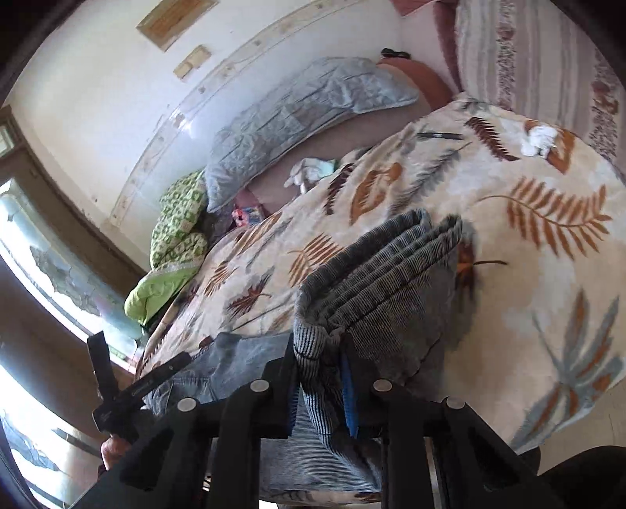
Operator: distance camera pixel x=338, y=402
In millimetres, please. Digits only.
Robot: 109
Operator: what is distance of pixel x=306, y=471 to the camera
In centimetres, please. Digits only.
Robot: 16.9
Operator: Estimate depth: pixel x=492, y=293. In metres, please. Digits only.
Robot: 0.183
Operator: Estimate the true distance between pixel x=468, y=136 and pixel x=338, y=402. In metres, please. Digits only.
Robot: 0.504
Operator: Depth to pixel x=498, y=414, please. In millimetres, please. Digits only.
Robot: 120
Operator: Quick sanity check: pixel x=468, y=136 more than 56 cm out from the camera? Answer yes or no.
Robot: No
